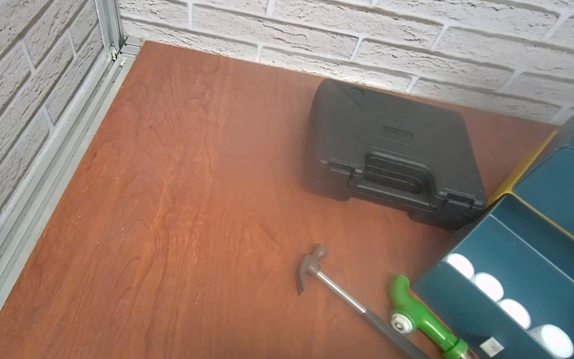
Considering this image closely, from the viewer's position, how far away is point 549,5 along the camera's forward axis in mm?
635

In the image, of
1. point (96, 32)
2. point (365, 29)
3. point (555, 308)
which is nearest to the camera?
point (555, 308)

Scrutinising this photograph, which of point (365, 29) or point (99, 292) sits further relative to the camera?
point (365, 29)

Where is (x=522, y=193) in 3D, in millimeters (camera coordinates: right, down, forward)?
(274, 19, 437)

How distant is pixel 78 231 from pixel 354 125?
1.295 ft

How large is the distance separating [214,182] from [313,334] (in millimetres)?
229

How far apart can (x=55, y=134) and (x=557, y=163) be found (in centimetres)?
65.9

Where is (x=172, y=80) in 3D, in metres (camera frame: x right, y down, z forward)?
(-0.207, -0.165, 0.561)

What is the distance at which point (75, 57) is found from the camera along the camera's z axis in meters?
0.499

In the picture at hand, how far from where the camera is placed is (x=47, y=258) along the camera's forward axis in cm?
32.0

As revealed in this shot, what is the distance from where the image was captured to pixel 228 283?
36.3 cm

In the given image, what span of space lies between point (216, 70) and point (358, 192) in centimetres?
34.1

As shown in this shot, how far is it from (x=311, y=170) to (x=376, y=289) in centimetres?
16.5

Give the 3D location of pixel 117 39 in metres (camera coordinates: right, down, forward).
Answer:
(-0.337, -0.258, 0.611)

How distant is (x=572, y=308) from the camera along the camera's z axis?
1.498ft

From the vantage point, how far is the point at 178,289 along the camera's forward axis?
1.121 feet

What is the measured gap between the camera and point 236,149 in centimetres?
49.6

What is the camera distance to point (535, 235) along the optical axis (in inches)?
19.18

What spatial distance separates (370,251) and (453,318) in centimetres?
11.3

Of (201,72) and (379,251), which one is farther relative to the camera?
(201,72)

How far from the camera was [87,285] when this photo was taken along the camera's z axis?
1.038 ft

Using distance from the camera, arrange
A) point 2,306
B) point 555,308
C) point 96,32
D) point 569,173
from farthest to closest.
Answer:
1. point 96,32
2. point 555,308
3. point 569,173
4. point 2,306

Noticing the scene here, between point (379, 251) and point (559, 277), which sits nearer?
point (379, 251)
